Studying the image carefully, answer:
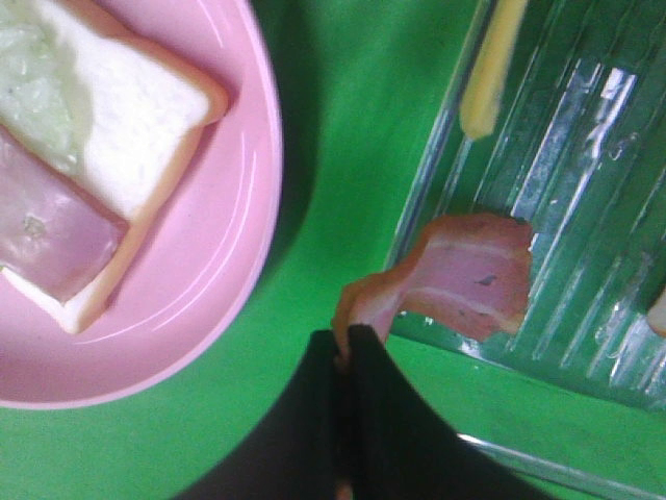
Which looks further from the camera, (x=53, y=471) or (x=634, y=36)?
(x=53, y=471)

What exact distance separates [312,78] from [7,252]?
4.85 inches

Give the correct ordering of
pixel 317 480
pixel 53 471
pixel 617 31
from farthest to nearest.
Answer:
pixel 53 471, pixel 617 31, pixel 317 480

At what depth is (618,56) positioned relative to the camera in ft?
0.557

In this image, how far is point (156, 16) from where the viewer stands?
0.572 ft

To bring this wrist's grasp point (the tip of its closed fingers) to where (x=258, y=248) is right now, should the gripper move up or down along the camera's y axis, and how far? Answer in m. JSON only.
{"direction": "up", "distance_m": 0.026}

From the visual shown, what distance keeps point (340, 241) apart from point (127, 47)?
0.098 m

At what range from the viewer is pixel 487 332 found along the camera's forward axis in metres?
0.197

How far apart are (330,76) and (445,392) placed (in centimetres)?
12.6

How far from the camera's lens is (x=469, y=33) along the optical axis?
0.172 meters

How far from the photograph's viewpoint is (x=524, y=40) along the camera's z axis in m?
0.171

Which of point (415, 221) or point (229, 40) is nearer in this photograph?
point (229, 40)

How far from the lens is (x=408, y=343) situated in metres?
0.210

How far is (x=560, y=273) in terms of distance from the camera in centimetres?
19.5

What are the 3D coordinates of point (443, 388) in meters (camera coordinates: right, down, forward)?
(0.043, 0.061, 0.204)

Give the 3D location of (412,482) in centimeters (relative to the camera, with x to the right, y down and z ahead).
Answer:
(0.9, 2.9, 6.1)

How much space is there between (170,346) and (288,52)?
115 millimetres

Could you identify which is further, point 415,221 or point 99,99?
point 415,221

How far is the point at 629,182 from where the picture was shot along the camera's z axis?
0.182m

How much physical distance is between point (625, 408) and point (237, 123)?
18.6 cm

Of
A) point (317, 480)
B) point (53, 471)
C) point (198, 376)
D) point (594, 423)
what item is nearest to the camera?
point (317, 480)

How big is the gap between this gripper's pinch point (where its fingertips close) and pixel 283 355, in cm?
10.3

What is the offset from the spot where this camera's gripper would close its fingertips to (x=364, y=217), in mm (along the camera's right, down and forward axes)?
(12, -37, 75)

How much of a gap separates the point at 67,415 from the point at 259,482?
0.714 ft

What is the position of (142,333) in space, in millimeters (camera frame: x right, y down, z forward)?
(-75, 40, 207)

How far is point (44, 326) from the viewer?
216mm

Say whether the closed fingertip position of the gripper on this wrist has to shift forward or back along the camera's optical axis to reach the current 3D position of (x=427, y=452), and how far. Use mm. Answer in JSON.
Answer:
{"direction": "back", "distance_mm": 52}
